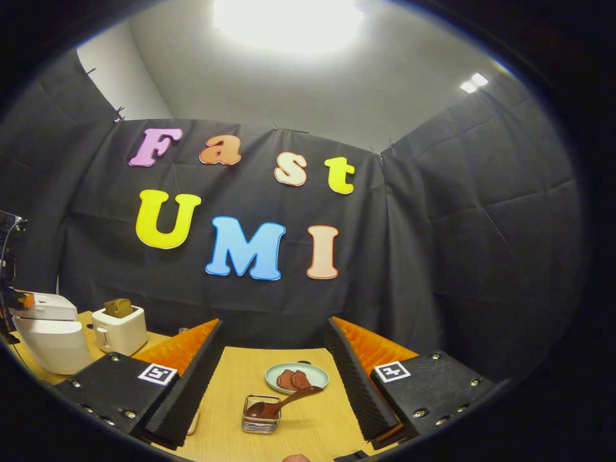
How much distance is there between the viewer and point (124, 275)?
667mm

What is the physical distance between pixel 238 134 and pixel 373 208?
0.94 m

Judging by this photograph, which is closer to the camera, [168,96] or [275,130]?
[275,130]

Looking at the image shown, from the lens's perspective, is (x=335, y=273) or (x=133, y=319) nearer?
(x=133, y=319)

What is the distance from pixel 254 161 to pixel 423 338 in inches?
51.16

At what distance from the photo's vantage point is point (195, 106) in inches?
81.12

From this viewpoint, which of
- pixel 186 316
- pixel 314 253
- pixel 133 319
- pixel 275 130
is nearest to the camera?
pixel 133 319

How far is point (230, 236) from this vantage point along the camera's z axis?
0.91m

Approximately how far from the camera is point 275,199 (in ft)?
3.42

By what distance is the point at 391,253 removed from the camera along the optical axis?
96.1 cm

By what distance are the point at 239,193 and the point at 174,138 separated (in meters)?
0.57

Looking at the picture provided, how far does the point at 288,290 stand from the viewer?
927 millimetres

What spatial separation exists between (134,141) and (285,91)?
195.5 centimetres

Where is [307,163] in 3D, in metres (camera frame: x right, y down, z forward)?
(0.009, -0.459, 1.197)

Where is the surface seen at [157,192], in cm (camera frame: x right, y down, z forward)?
(-73.2, -22.7, 80.9)

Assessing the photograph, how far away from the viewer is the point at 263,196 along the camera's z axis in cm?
102.5

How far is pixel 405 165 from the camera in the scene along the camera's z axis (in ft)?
3.71

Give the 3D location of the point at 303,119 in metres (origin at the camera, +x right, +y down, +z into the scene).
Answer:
(0.008, -1.723, 2.441)

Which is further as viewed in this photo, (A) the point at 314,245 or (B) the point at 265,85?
(B) the point at 265,85

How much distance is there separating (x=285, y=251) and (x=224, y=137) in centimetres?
81.3

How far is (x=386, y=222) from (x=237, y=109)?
2539 millimetres

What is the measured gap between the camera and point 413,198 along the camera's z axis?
1.02 metres

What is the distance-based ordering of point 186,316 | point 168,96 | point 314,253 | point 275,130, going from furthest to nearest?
point 168,96, point 275,130, point 314,253, point 186,316
